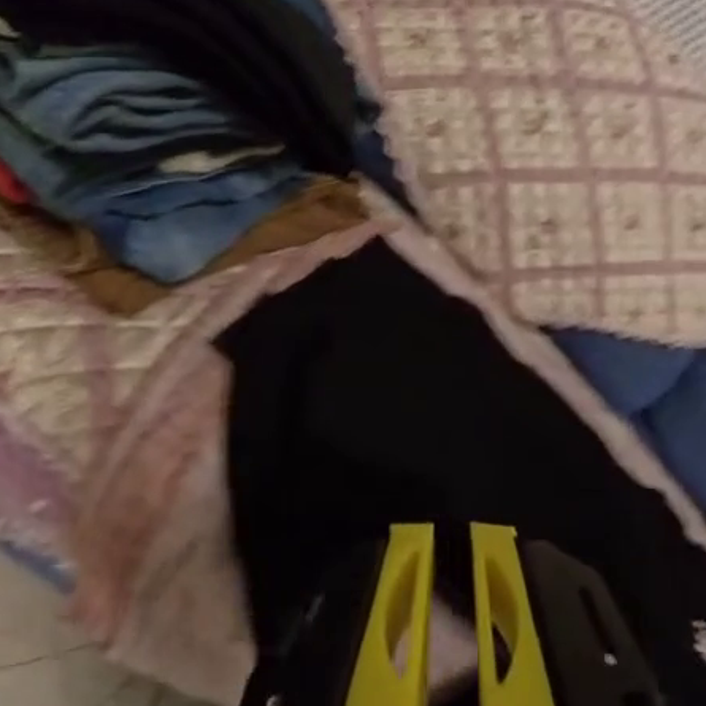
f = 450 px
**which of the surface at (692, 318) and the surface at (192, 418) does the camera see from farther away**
The surface at (692, 318).

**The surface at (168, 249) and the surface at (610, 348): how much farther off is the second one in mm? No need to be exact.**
Roughly 543 mm.

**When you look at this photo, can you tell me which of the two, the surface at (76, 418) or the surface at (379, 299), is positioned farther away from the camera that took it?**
The surface at (379, 299).

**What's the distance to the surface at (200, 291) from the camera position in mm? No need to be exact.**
Roughly 542 mm.

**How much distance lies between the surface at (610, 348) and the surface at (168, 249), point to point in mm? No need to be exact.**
Roughly 976 mm.

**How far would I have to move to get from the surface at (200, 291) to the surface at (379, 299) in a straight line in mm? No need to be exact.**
Roughly 280 mm.

